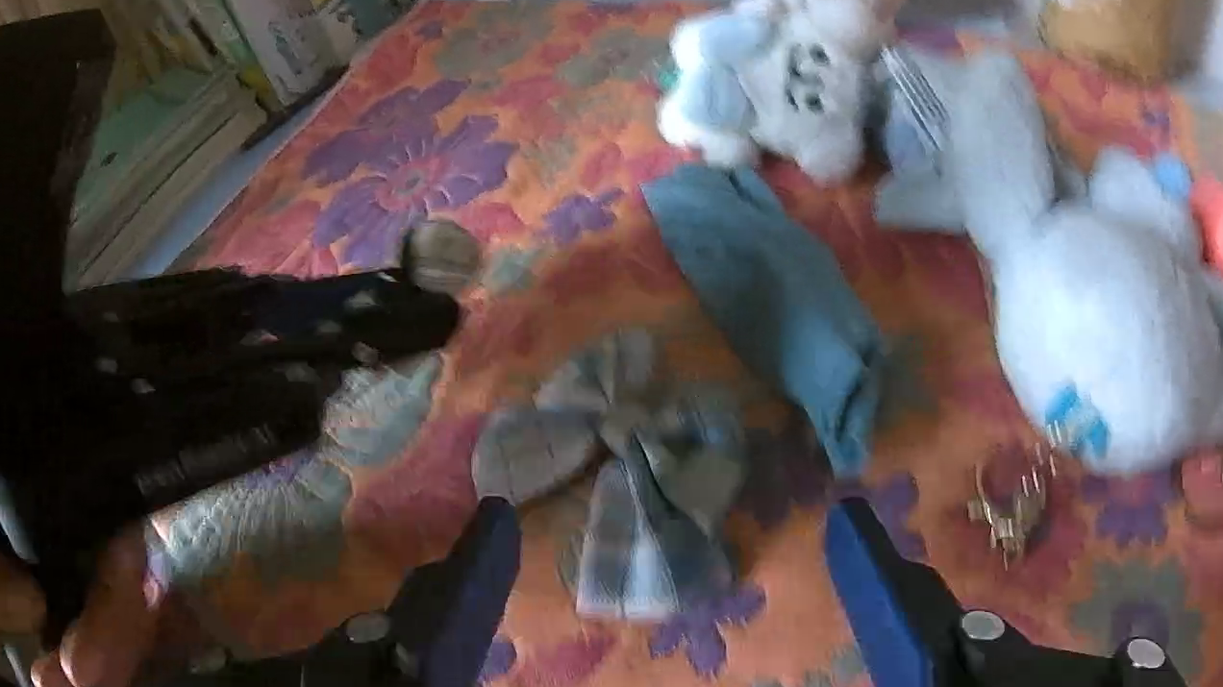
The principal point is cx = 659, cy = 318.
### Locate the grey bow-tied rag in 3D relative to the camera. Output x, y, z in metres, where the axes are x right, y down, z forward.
(-0.008, 0.027, 0.140)

